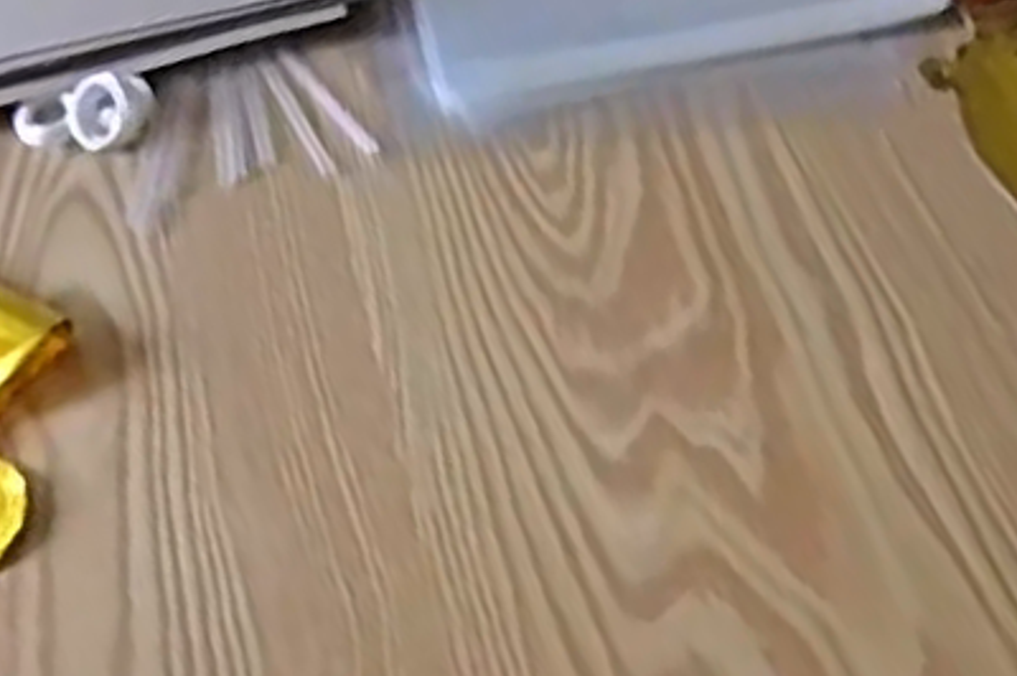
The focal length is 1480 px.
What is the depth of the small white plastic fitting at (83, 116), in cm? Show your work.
Endpoints: (25, 146), (152, 89)
Actual size ≈ 5.2 cm
Size in pixels = sqrt((152 - 25)^2 + (146 - 89)^2) = 139 px
Distance = focal length * actual size / size in pixels = 1480 * 5.2 / 139 = 55.4 cm
